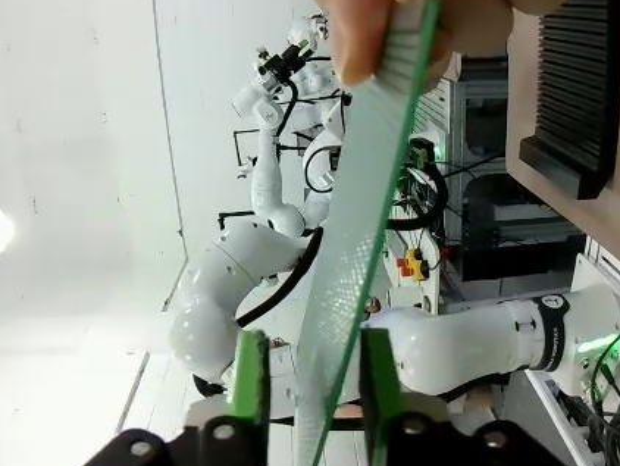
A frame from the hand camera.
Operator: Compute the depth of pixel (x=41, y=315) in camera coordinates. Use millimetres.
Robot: The depth is 4541 mm.
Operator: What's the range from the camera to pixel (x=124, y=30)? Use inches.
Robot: That's 177.9 in.
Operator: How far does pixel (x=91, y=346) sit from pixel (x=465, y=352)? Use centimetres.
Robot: Looks like 404.7 cm.
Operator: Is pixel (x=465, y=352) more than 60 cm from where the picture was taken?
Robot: Yes
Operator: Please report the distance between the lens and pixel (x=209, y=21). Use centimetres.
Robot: About 460.6 cm from the camera.
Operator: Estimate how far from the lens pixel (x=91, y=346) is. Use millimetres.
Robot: That's 4139 mm.
